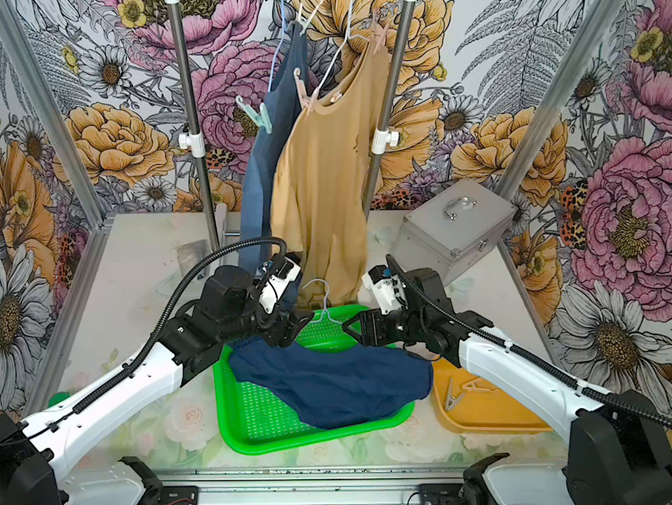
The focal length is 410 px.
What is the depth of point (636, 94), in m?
0.778
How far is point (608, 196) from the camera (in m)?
0.847
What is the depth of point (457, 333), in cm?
60.7
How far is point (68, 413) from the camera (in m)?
0.452
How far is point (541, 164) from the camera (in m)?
1.054
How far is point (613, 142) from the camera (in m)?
0.832
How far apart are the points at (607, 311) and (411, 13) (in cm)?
70.4
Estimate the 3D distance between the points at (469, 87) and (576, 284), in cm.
51.3
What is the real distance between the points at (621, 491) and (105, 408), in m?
0.546
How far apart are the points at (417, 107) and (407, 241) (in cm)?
32.6
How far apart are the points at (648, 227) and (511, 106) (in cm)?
42.1
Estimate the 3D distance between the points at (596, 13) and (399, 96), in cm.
39.9
